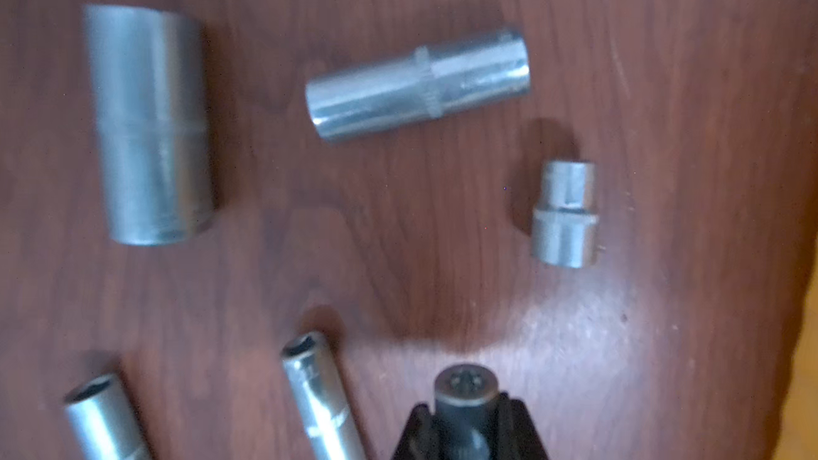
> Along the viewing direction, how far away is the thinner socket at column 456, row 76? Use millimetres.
Approximately 89 mm.
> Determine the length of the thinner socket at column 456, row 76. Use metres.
Approximately 0.047 m.
